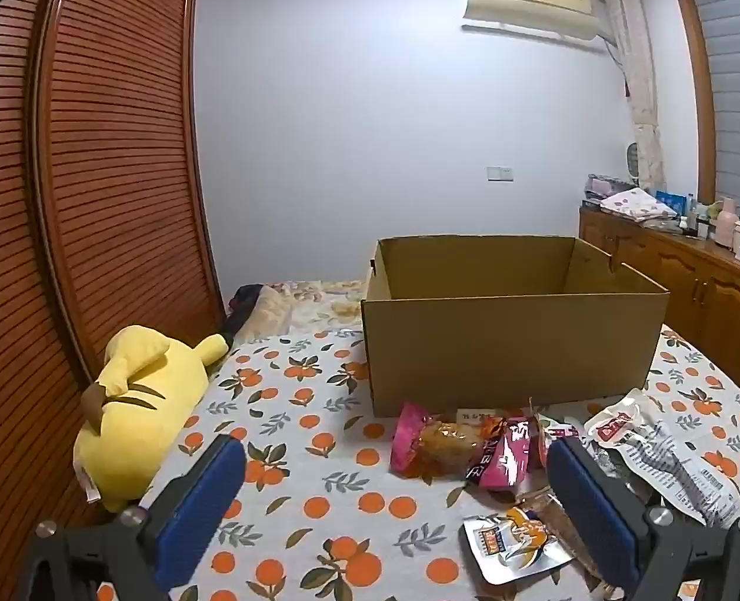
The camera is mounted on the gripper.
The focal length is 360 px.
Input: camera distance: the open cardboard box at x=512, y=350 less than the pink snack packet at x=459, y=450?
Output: No.
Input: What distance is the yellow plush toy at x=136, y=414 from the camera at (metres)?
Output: It's 0.444 metres away.
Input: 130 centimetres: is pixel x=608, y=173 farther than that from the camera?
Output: Yes.
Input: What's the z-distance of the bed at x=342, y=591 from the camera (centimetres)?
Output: Somewhere near 17.3 centimetres.
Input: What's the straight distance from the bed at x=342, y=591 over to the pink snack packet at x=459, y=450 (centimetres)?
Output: roughly 13.8 centimetres
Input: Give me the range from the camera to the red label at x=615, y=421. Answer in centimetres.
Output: Looks like 24.3 centimetres.
